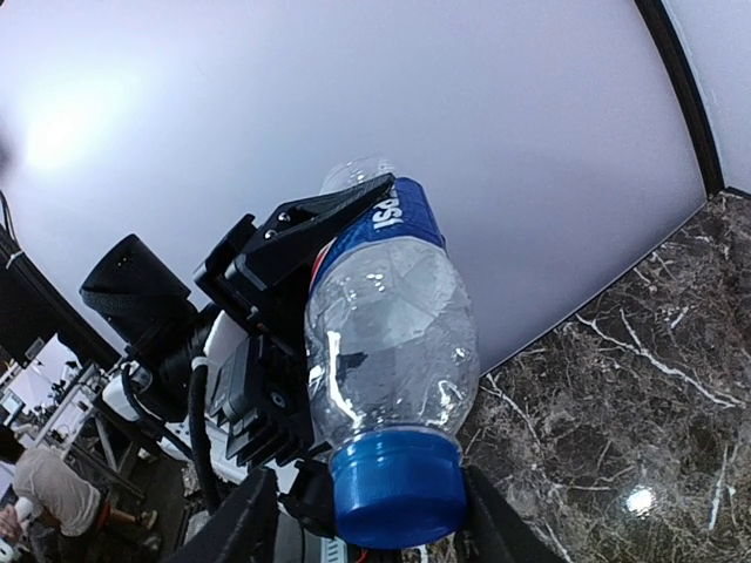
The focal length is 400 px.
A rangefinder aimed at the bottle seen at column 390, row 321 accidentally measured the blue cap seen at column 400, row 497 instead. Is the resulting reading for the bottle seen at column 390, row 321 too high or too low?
Too low
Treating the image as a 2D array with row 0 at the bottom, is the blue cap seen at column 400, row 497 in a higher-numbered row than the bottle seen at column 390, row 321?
No
